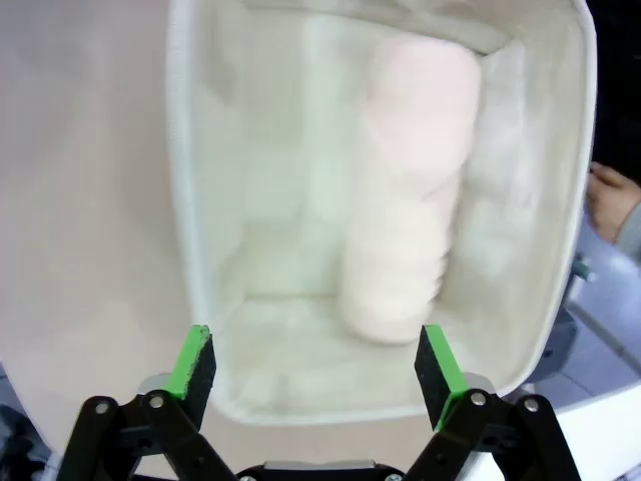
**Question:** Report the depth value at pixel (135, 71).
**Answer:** Around 229 mm.

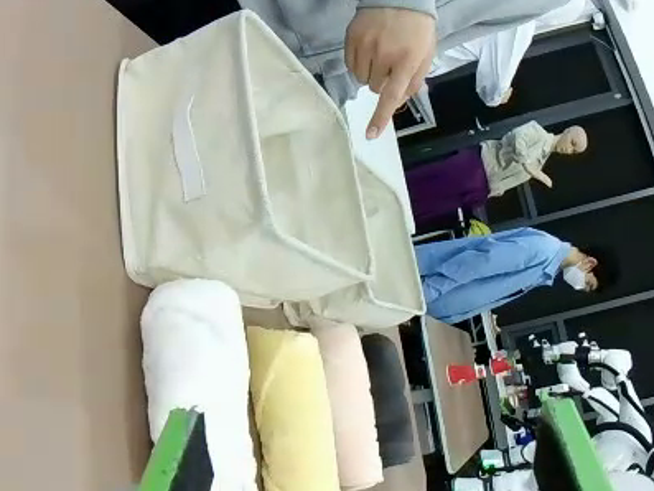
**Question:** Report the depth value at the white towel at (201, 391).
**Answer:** Around 432 mm.

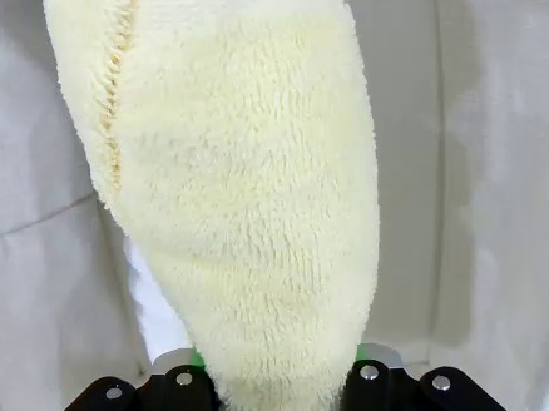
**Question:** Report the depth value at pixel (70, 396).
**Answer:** Around 216 mm.

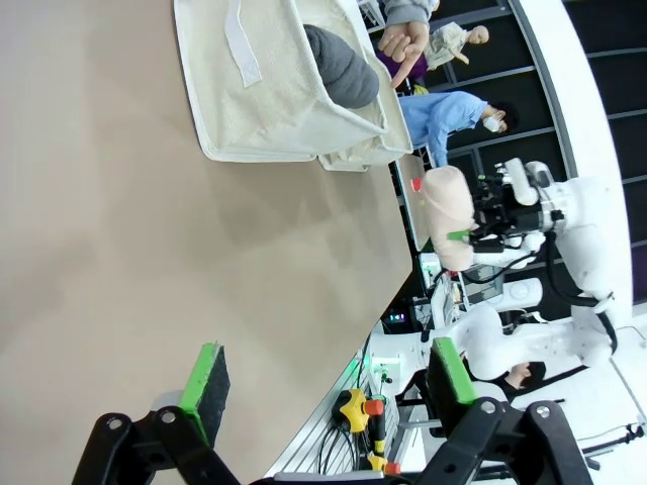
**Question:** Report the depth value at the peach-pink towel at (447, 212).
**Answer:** Around 587 mm.

